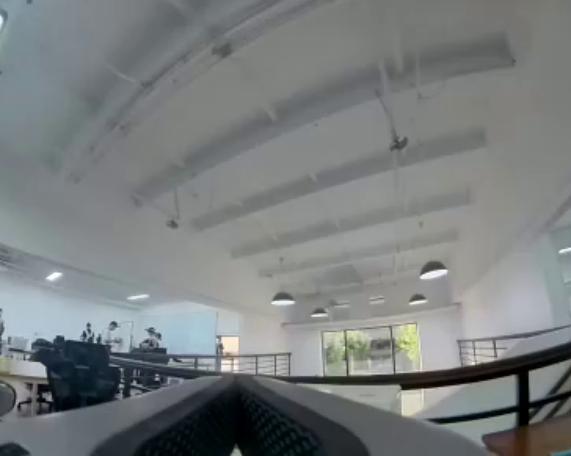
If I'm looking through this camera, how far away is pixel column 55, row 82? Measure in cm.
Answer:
159.1cm.
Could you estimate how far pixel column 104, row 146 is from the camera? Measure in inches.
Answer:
90.7in.
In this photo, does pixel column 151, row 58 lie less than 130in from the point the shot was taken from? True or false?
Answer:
True.
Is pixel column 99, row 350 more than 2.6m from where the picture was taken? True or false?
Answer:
False.
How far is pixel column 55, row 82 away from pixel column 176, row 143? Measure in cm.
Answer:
159.2cm.
